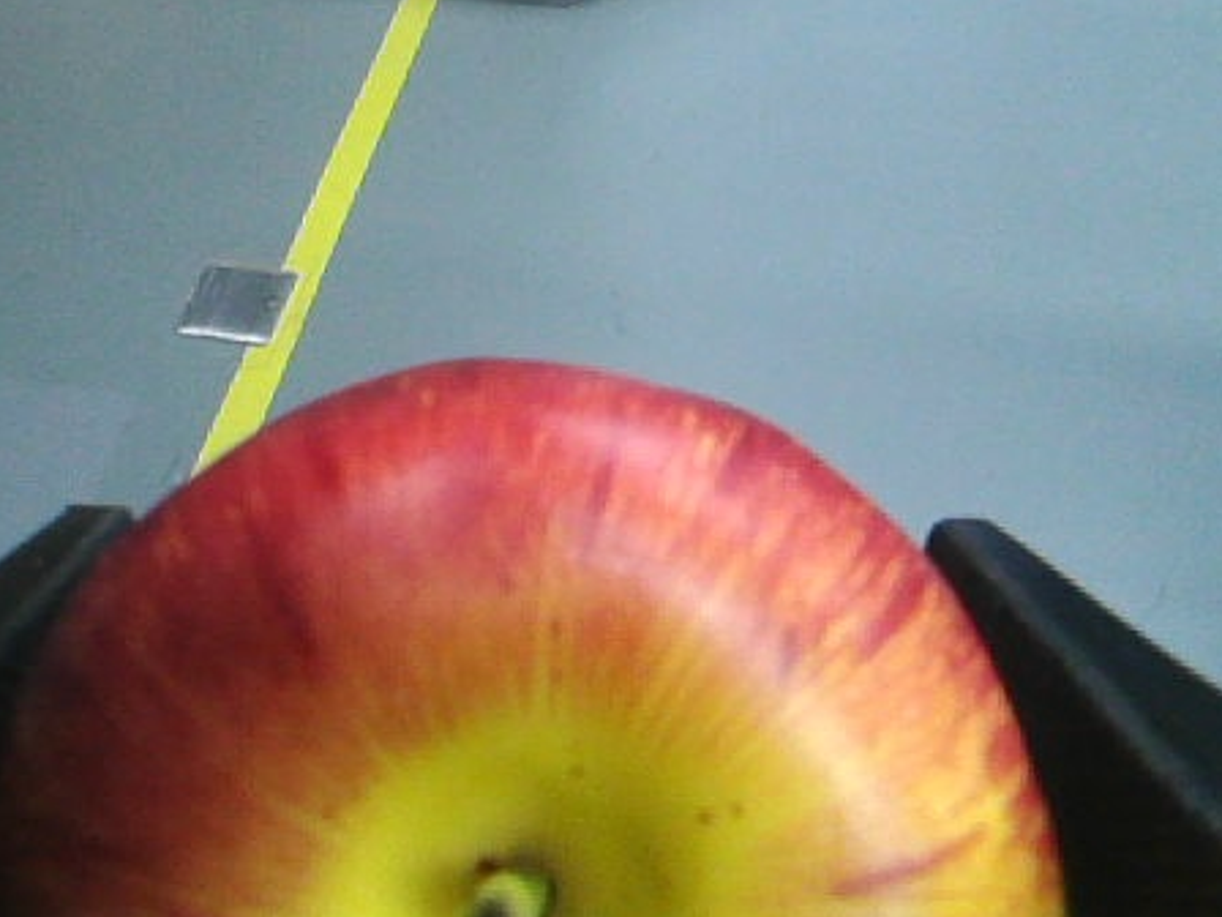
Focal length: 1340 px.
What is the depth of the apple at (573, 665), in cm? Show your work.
Real size ≈ 6.6 cm
Edge pixels: (34, 665), (991, 665)
Size in pixels = 991 − 34 = 957 px
Distance = focal length × real size / size in pixels = 1340 × 6.6 / 957 = 9.2 cm
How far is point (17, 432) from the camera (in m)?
1.517
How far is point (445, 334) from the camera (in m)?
1.565
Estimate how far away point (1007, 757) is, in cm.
9.1
